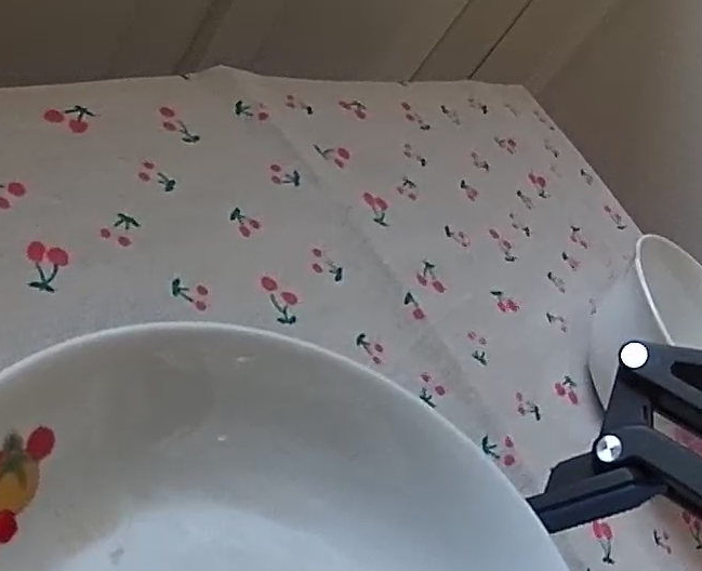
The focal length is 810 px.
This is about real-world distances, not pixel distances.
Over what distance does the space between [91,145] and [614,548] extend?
0.232 metres

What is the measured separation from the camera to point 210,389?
0.584ft

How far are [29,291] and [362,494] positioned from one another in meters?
0.101

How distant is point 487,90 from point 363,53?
1.375ft

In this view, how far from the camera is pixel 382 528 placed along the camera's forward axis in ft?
0.648

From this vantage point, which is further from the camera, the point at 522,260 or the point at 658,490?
the point at 522,260

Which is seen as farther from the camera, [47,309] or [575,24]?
[575,24]

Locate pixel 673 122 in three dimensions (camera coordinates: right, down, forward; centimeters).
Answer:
(35.2, -18.2, 80.9)

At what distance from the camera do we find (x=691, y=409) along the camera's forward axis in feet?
0.656

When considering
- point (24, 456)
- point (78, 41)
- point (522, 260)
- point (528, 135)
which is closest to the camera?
point (24, 456)

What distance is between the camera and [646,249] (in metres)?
0.334

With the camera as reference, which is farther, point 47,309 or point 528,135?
point 528,135

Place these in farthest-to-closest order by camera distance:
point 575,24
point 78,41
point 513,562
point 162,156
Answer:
point 575,24 > point 78,41 > point 162,156 > point 513,562

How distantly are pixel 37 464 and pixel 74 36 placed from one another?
1.639 ft

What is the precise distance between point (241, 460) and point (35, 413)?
0.056 meters

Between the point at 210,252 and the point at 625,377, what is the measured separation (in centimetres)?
12.9

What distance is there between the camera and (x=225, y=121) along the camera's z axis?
0.966 ft

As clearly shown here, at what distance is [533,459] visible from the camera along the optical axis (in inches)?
10.98

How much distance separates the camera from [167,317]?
221 millimetres

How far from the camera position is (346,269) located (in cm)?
28.0

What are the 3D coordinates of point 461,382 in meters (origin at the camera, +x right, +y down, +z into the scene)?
(0.039, 0.032, 0.279)

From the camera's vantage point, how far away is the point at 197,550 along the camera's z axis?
0.173 metres

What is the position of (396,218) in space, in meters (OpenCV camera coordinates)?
(0.019, -0.027, 0.323)
